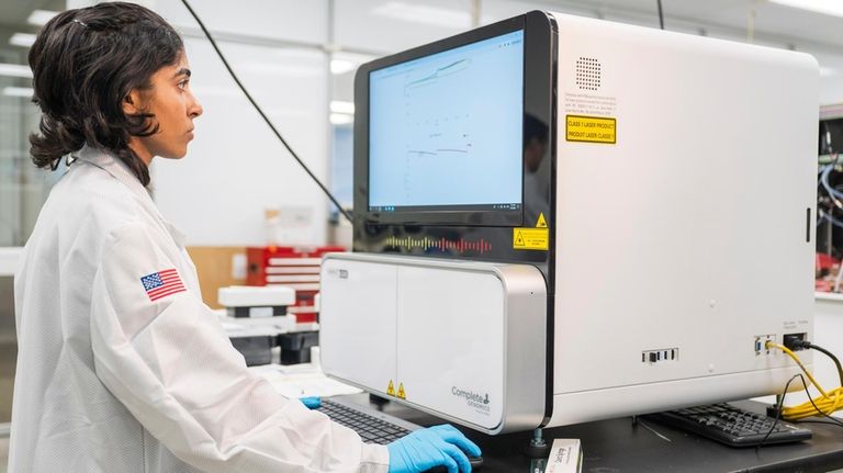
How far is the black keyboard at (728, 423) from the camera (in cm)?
108.4
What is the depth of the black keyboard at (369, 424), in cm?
110.7
